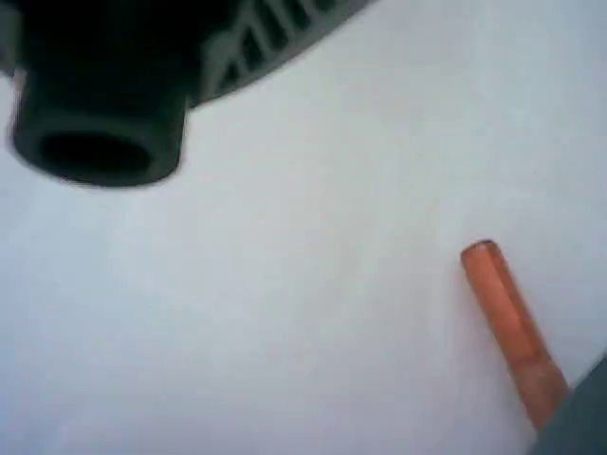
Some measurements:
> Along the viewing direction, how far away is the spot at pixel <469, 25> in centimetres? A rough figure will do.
18
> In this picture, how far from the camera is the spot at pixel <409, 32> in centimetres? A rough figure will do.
18
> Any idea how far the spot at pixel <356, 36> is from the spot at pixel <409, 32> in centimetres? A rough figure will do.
2
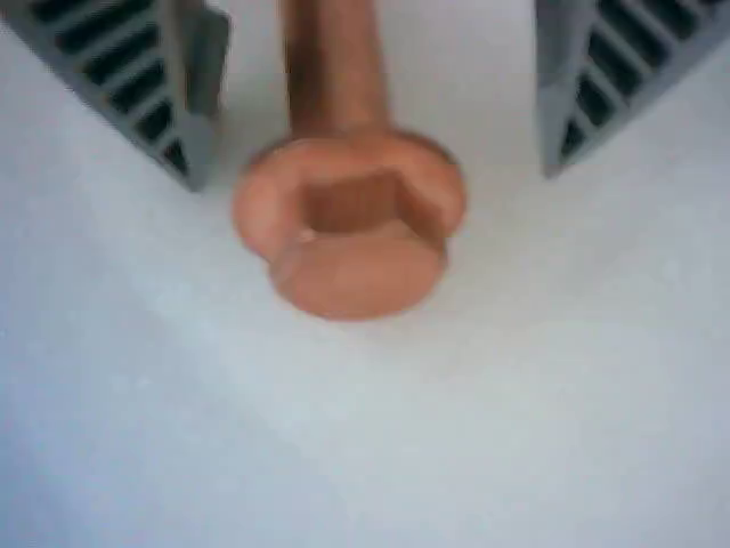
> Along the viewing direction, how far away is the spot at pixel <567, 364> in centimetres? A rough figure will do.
14
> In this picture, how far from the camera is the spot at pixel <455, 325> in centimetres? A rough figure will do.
13
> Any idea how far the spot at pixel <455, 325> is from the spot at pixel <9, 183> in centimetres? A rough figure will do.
11
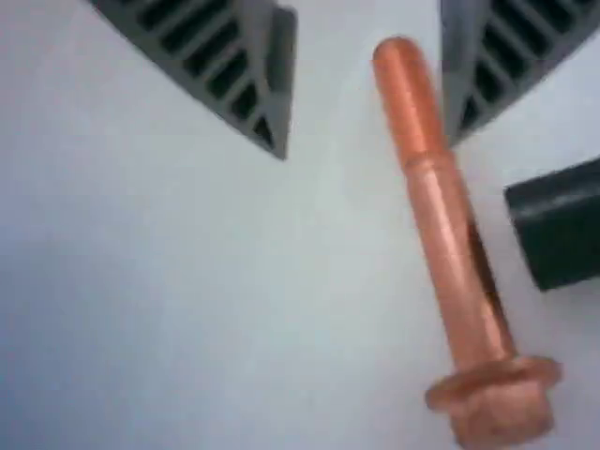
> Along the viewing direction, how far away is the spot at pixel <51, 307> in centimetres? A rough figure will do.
17
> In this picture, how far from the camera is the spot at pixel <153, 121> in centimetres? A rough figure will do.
16
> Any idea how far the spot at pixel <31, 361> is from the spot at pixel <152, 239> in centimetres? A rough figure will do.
7
